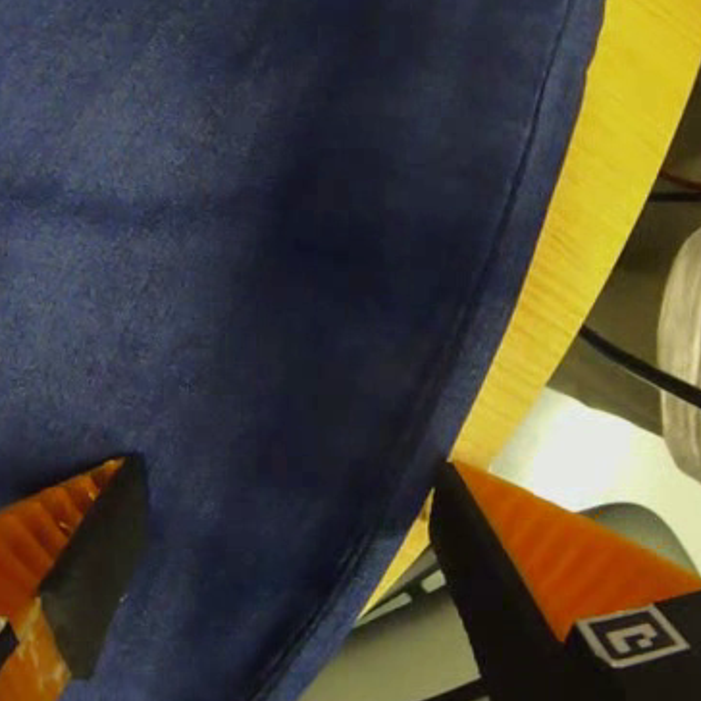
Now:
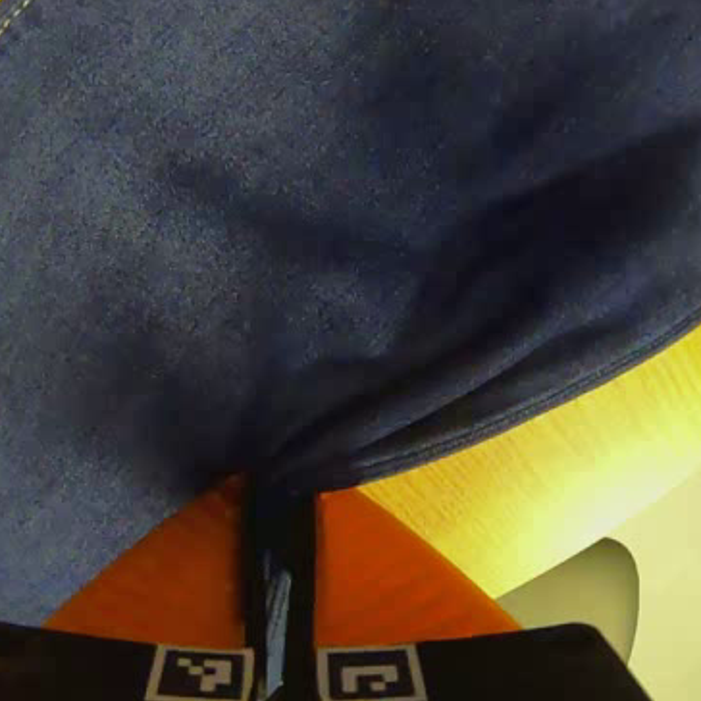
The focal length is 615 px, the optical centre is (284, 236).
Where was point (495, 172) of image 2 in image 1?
[253, 129]
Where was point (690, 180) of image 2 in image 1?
[432, 84]
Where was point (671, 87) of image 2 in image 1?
[386, 19]
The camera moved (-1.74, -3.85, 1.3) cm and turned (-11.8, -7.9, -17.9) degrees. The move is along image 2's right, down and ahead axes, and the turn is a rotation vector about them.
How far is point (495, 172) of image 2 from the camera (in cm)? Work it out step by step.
In image 1: (253, 129)
Lens distortion: too large to triangulate
Depth by eye: about 11.5 cm
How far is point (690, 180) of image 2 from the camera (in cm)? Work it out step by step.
In image 1: (432, 84)
Lens distortion: too large to triangulate
Depth by eye: about 10.9 cm
